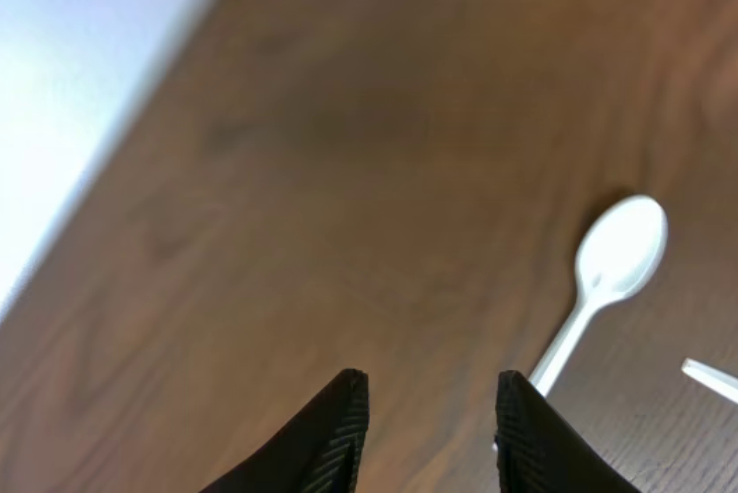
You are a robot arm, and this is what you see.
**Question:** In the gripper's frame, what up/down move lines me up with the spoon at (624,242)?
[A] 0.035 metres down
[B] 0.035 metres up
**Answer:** A

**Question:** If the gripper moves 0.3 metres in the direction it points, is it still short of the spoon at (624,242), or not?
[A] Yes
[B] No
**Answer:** B

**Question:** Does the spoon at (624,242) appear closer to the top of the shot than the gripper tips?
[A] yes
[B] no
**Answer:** A

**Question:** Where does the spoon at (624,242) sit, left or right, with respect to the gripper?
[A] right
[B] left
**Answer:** A

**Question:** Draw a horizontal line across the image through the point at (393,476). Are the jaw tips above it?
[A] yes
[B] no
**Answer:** A

